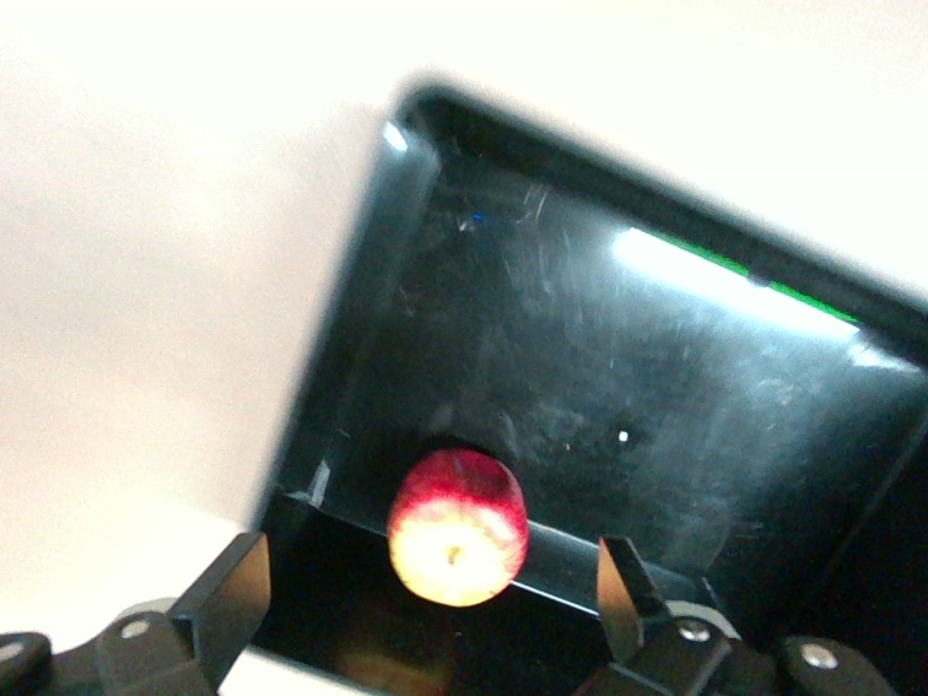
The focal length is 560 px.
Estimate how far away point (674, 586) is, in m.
0.328
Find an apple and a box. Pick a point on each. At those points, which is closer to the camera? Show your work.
Apple: pixel (456, 524), depth ≈ 24.8 cm
Box: pixel (480, 332), depth ≈ 29.0 cm
Compare the depths: 24.8 < 29.0
Closer to the camera: apple
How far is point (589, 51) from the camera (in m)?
0.256
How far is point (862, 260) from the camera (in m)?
0.276
